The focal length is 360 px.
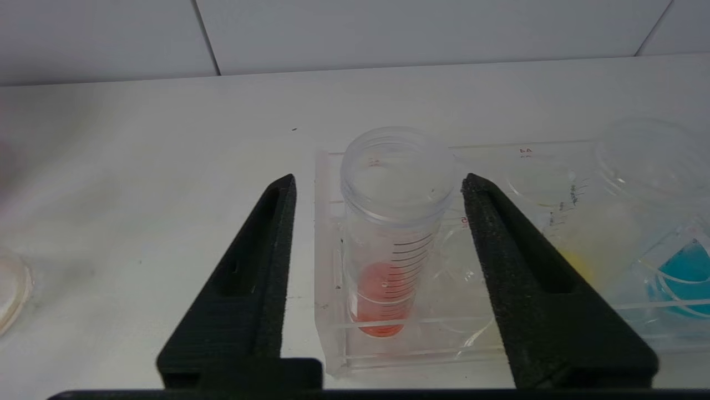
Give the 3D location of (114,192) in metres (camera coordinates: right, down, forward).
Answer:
(-0.170, -0.003, 0.255)

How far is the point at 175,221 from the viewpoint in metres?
0.240

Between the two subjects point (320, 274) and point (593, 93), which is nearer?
point (320, 274)

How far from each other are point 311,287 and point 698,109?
355 millimetres

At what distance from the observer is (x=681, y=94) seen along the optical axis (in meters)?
0.315

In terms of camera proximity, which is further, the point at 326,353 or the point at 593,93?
the point at 593,93

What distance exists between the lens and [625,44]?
1.126 ft

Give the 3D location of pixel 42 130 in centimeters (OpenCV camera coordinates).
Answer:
(-25.7, -5.5, 29.5)

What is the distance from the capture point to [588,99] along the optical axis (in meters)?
0.311

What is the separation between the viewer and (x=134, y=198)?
0.252 m

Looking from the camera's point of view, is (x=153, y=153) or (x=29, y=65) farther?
(x=29, y=65)

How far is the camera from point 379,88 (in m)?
0.324

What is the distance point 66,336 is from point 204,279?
7.6 centimetres

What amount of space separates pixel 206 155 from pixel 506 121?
24.3 cm

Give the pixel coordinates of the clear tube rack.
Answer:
(332, 311)

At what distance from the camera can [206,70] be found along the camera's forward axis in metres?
0.335

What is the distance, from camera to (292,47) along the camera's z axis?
12.73 inches

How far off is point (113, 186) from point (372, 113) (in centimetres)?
20.5

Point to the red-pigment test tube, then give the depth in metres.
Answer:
(388, 245), 0.121 metres
